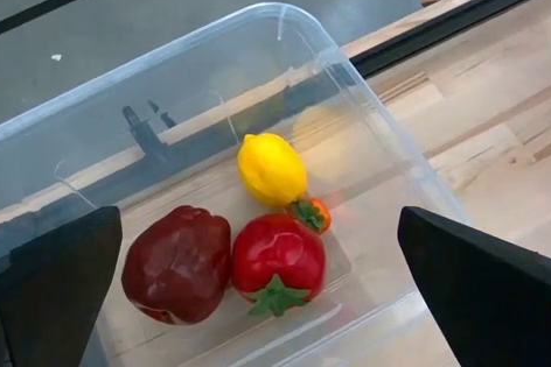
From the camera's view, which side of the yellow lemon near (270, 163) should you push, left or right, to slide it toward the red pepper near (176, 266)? Right.
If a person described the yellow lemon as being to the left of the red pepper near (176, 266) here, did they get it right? No.
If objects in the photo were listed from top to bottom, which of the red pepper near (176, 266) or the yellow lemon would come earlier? The yellow lemon.
